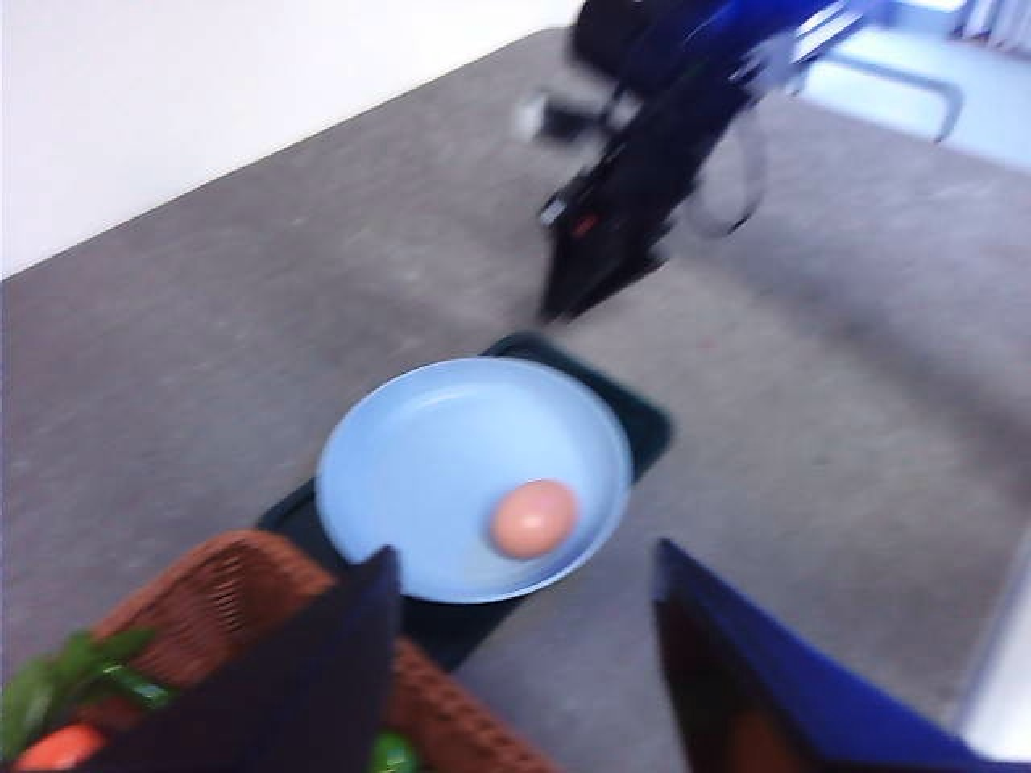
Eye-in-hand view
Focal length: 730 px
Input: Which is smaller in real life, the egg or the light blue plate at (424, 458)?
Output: egg
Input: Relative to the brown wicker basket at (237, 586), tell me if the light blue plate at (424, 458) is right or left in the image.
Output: right
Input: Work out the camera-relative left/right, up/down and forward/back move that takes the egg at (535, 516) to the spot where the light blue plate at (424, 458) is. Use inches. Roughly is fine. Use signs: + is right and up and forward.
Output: -3, 1, 3
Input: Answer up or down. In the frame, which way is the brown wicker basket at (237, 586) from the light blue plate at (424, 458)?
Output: down
